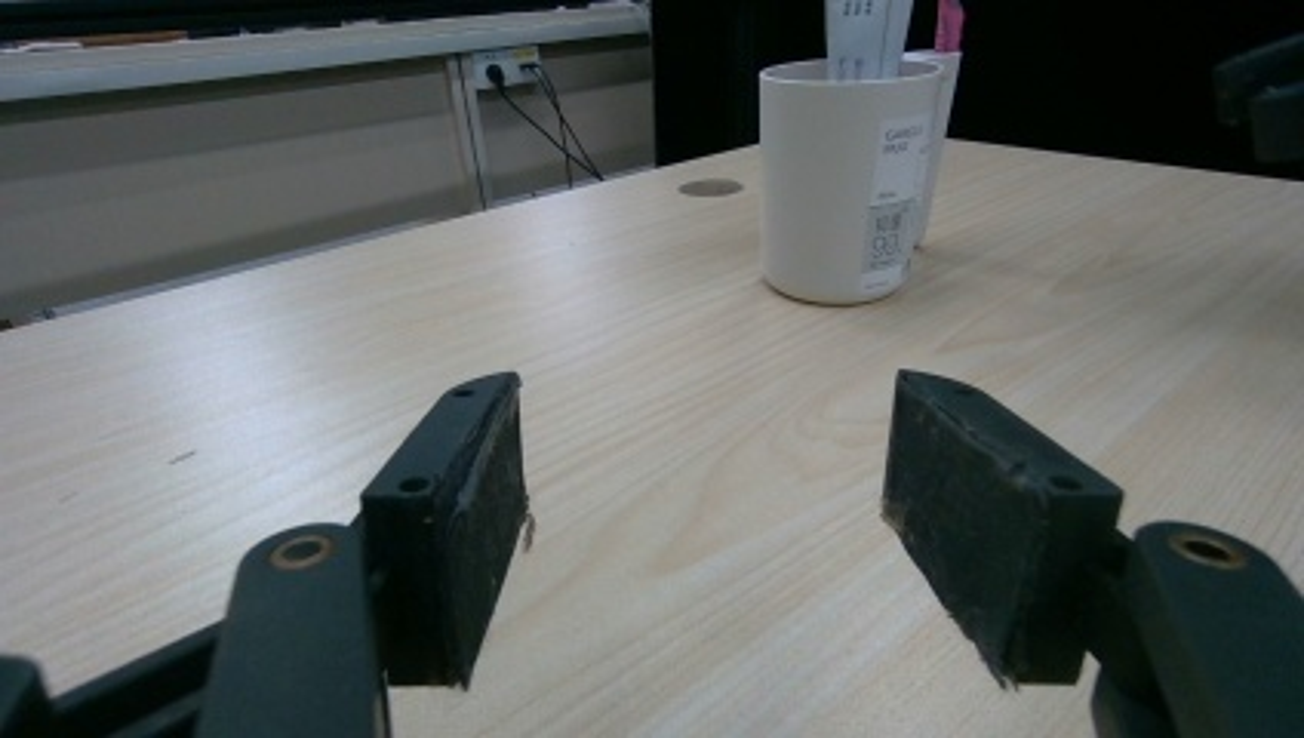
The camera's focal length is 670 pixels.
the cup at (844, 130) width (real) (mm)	68
